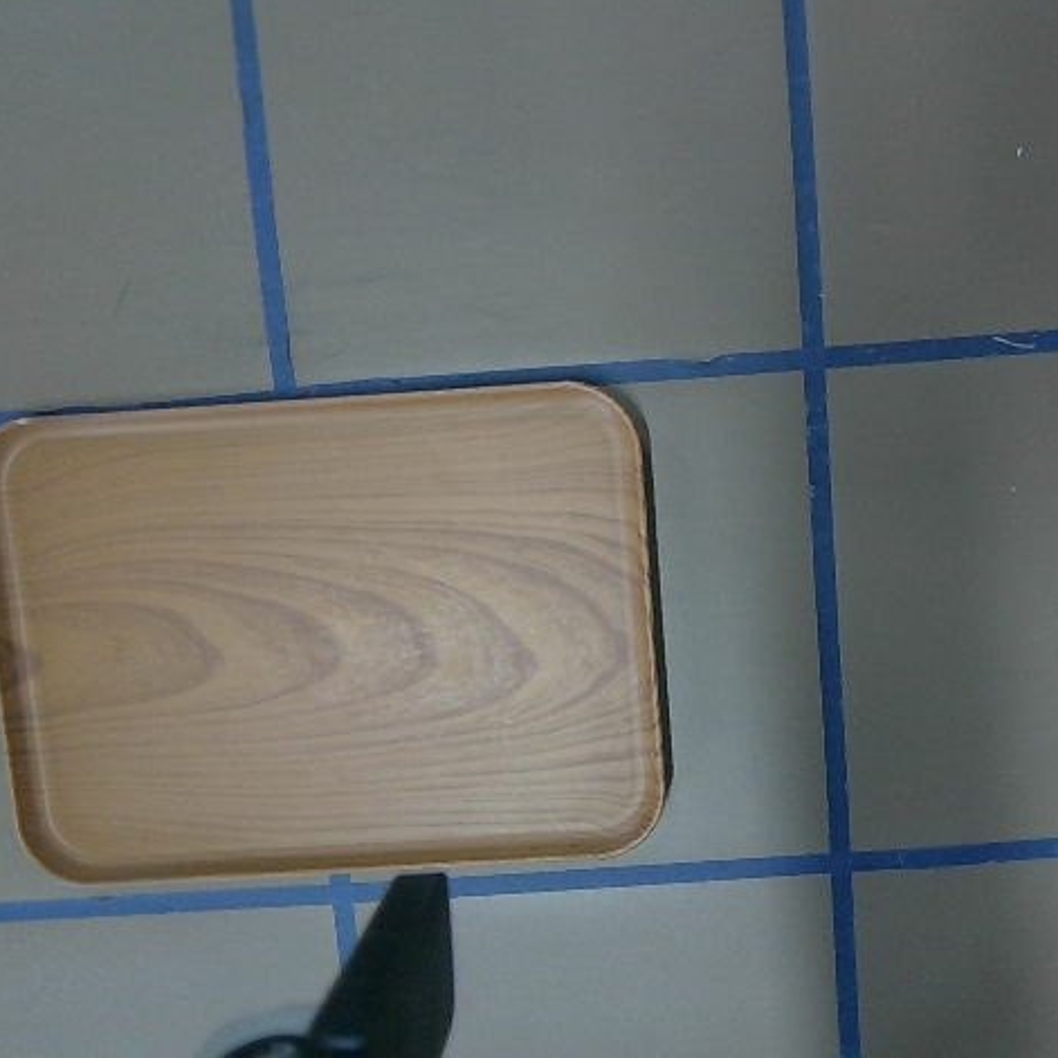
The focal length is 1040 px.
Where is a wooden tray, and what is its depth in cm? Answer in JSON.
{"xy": [322, 632], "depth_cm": 49.3}
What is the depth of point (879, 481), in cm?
48.2
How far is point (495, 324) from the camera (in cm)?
47.7
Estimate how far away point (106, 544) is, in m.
0.489
